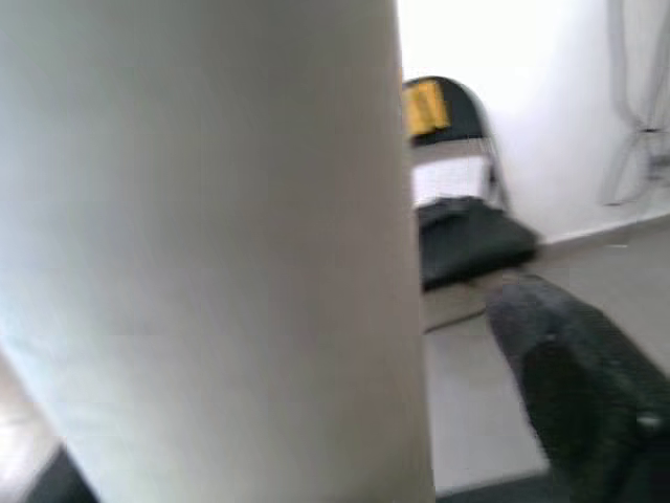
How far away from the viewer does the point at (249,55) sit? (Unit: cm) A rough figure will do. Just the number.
4
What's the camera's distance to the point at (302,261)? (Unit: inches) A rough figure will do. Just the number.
2
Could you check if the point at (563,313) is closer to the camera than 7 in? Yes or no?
Yes.
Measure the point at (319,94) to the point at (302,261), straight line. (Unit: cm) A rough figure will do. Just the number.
2
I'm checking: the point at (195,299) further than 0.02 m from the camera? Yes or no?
Yes.
